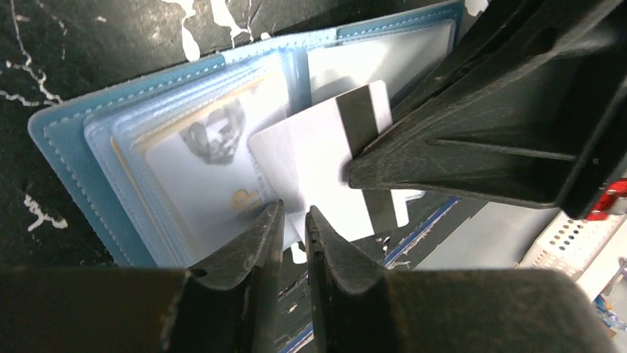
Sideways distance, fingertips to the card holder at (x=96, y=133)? Looks like 5.4 centimetres to the left.
